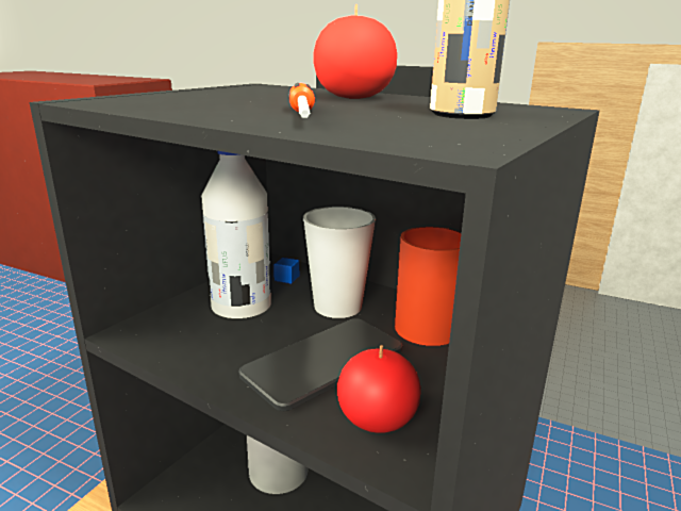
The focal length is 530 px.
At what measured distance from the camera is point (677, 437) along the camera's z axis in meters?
2.140

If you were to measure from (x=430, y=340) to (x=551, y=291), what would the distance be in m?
0.130

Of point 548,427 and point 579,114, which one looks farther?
point 548,427

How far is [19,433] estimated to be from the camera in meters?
0.774

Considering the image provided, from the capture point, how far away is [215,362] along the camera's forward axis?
0.512m

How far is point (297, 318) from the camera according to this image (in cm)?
59.4

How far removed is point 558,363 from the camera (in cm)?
261.4

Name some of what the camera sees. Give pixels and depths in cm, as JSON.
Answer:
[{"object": "screwdriver", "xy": [302, 95], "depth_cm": 42.1}, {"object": "phone", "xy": [312, 363], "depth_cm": 49.9}, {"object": "bottle", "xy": [236, 238], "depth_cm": 55.7}, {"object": "mug", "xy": [427, 284], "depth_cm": 52.2}]

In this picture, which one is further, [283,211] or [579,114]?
[283,211]

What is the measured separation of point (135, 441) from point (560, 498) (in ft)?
1.778

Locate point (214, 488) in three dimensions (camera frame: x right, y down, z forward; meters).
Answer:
(-0.160, 0.295, 0.668)

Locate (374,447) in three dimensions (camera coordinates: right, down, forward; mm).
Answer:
(26, 149, 409)

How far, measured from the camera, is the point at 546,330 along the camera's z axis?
20.06 inches

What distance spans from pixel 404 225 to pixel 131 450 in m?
0.429

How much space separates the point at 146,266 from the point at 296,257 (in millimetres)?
220

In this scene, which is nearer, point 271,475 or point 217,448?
point 271,475

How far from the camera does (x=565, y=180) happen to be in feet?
1.360

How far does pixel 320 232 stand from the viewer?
0.552 meters
